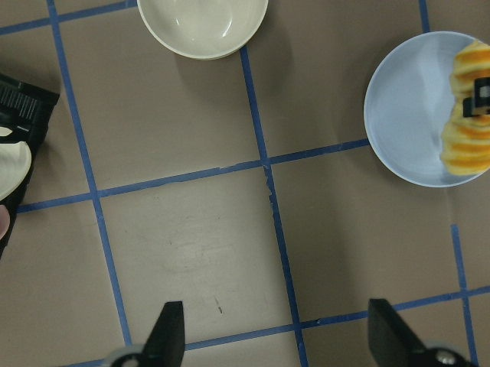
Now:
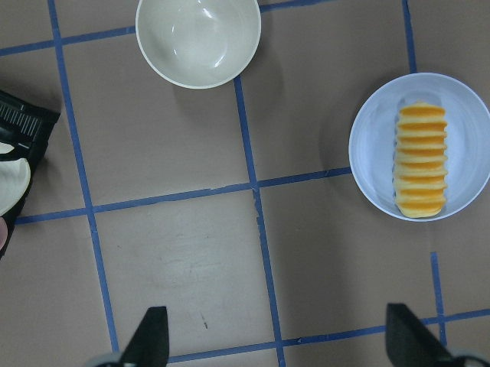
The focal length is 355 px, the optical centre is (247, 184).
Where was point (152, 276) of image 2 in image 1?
[163, 261]
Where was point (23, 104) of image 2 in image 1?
[20, 84]
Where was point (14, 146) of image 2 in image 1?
[13, 129]
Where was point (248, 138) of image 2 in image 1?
[257, 112]
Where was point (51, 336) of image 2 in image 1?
[60, 328]
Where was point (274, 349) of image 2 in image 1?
[292, 331]
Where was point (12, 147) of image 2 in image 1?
[11, 131]
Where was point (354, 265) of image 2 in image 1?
[372, 241]
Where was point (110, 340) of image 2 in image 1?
[121, 330]
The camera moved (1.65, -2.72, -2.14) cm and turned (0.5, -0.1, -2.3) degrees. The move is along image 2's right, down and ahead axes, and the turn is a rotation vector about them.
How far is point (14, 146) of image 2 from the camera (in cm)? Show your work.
Match in image 1: (13, 129)
Lens distortion: small
Without the rotation = (13, 129) rotated by (-0.5, 0.1, 2.3) degrees = (17, 123)
Disparity in y = 123 - 146 = -23 px
Pixels from centre = 123 - 184 = -61 px
Depth = (focal length * move down - pixels from centre * move ahead) / disparity = (355 * (-2.72) - (-61) * (-2.14)) / (-23) = (-965.6 - 130.54) / (-23) = -1096.14 / (-23) = 47.7 cm
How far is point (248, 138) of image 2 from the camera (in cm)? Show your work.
Match in image 1: (257, 112)
Lens distortion: small
Without the rotation = (257, 112) rotated by (-0.5, 0.1, 2.3) degrees = (260, 116)
Disparity in y = 116 - 138 = -22 px
Pixels from centre = 116 - 184 = -68 px
Depth = (focal length * move down - pixels from centre * move ahead) / disparity = (355 * (-2.72) - (-68) * (-2.14)) / (-22) = (-965.6 - 145.52) / (-22) = -1111.12 / (-22) = 50.5 cm
